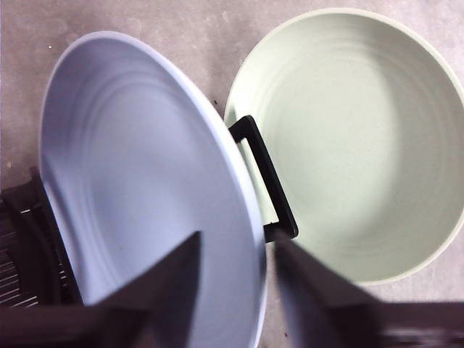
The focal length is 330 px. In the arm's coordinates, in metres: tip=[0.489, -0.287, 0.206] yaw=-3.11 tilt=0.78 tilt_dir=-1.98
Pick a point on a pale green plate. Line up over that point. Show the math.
Pale green plate: pixel (353, 101)
Going straight down, the gripper lands at: (240, 253)
Error right in the picture: about 0.109 m
Error up in the picture: about 0.116 m
Picture right, in the arm's axes = (cos(yaw), sin(yaw)) = (cos(-3.11), sin(-3.11)) = (-1.000, -0.032)
Picture up, in the arm's axes = (-sin(yaw), cos(yaw)) = (0.032, -1.000)
Move = error right * picture right + error up * picture up = 0.109 * (-1.000, -0.032) + 0.116 * (0.032, -1.000) = (-0.105, -0.119) m
Goal = tip + move = (0.489, -0.287) + (-0.105, -0.119) = (0.384, -0.406) m
Distance to move = sqrt((-0.105)^2 + (-0.119)^2) = 0.159 m
Lined up to begin with (within 0.02 m)? 0.159 >= 0.02, so no
